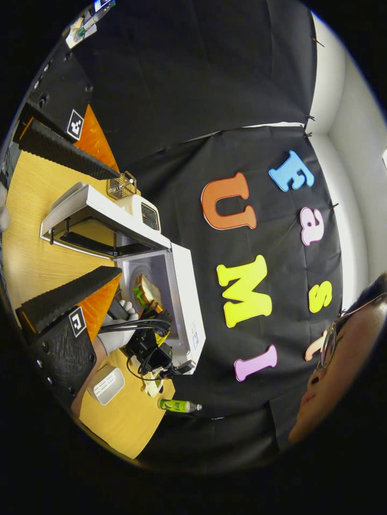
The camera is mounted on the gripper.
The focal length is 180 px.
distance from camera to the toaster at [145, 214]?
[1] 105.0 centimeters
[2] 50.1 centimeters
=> 2
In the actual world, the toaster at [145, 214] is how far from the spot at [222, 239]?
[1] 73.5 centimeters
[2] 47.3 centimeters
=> 2
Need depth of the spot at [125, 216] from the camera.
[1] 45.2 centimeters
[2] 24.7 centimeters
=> 2
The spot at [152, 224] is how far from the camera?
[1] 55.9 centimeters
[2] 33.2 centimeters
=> 1
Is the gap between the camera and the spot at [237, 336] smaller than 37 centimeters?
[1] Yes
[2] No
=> 2
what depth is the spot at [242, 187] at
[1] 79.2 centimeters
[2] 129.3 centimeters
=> 1
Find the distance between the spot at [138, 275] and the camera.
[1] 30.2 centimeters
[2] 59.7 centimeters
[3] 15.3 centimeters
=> 2
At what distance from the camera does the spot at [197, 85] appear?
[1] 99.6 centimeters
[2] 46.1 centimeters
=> 2
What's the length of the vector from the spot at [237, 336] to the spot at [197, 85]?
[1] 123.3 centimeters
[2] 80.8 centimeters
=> 1
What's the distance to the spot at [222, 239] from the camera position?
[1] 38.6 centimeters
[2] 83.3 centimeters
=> 2
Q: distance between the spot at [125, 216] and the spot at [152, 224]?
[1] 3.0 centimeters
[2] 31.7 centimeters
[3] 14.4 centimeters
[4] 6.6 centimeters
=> 2
